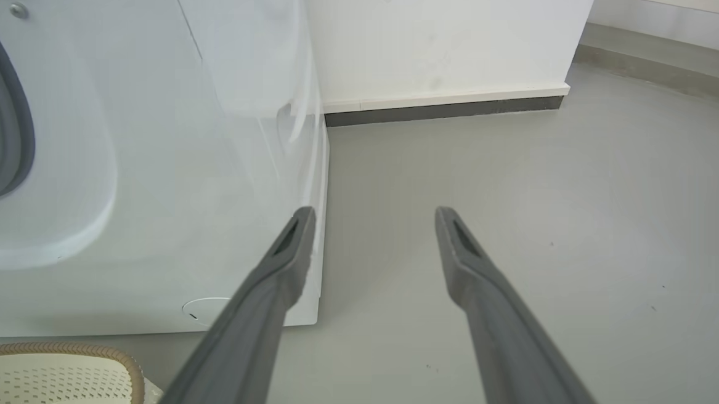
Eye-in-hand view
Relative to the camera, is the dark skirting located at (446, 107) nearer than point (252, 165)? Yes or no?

No

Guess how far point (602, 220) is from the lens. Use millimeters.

Around 593 mm.

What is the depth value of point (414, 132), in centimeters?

Somewhere near 84.3 cm.

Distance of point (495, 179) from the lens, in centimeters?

The depth is 69.6 cm.

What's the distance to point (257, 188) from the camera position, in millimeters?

259 mm or so.

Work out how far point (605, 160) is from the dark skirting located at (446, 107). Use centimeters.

Roughly 41.9 cm.

